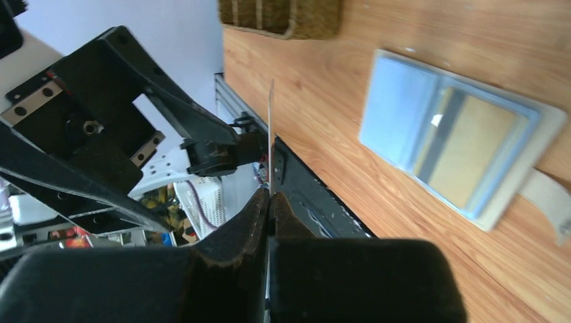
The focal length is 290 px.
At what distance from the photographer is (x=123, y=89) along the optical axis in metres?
0.230

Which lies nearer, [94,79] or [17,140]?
[17,140]

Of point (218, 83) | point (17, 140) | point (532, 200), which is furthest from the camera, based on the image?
point (218, 83)

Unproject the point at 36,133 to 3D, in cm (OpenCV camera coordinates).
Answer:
(-16.6, -1.8, 19.3)

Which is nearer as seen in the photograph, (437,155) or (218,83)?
(437,155)

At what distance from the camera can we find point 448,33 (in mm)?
223

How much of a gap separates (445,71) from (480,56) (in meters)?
0.027

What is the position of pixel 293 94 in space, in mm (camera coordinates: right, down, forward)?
(17, -102, 452)

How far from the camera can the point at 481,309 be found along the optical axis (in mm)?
250

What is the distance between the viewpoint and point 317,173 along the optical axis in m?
0.441

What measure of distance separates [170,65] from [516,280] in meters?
0.760

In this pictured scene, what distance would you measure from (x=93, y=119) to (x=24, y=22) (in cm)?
53.4

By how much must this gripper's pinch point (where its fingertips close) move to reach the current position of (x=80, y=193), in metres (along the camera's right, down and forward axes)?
(-0.117, 0.002, 0.024)

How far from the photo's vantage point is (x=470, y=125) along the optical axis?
8.41 inches

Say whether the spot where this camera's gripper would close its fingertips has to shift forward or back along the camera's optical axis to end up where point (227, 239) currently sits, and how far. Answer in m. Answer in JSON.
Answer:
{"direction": "back", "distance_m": 0.066}

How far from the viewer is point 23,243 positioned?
2.344 ft

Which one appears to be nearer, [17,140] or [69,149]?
[17,140]

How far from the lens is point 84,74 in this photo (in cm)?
20.7

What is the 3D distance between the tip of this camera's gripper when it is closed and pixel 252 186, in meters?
0.579

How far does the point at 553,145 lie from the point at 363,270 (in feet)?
0.729

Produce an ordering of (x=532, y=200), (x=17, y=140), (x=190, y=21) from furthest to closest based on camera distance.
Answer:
(x=190, y=21), (x=532, y=200), (x=17, y=140)

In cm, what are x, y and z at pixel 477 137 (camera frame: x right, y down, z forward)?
(14.4, -1.6, 21.2)

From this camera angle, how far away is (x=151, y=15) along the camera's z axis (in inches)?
25.28

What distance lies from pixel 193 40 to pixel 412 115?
624mm

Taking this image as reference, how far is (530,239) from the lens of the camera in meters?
0.204

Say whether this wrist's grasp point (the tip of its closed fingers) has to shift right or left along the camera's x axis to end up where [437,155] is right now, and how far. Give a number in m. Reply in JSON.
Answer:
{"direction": "right", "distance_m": 0.137}

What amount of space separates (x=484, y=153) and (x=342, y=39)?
195mm
